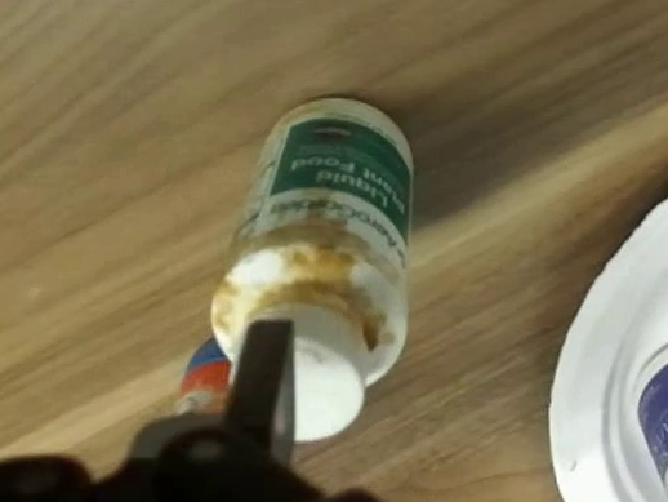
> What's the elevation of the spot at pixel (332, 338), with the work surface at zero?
about 9.2 centimetres
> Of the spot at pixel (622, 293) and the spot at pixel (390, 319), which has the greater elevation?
the spot at pixel (390, 319)
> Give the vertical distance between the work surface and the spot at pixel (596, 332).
about 2.1 centimetres
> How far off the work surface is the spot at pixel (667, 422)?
about 2.9 centimetres
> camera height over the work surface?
about 23.3 centimetres
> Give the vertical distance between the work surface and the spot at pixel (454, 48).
about 0.0 centimetres
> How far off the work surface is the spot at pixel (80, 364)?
about 0.0 centimetres
